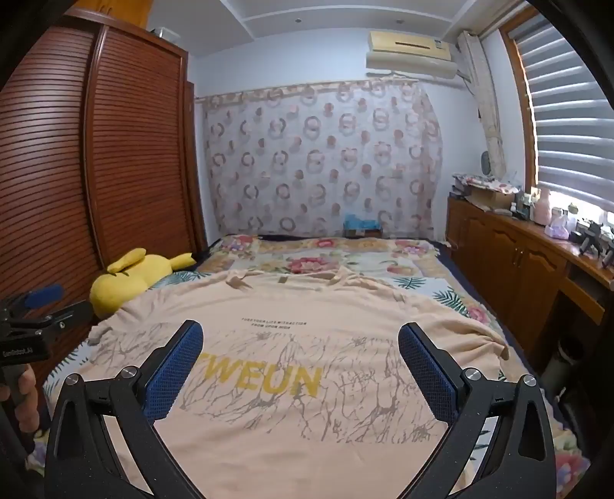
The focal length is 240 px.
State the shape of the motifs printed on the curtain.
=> Mostly rings and round blobs.
i need the depth for pixel (307, 213)
=> Close to 2.22 m.
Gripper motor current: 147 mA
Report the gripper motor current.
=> 147 mA
For my depth test, please say which of the yellow plush toy located at (126, 276) and the peach T-shirt located at (292, 307) is the farther object.
=> The yellow plush toy is the farther one.
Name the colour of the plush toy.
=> The plush toy is yellow.
Range to pixel (352, 214)?
=> About 2.16 m.
What's the distance from my viewpoint to pixel (274, 267)?
=> It's 1.25 m away.
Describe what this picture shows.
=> A gripper with two dark jaws is held over a peach T-shirt spread out on a bed, in a bedroom with a wooden wardrobe, a patterned curtain and a wooden cabinet by the window.
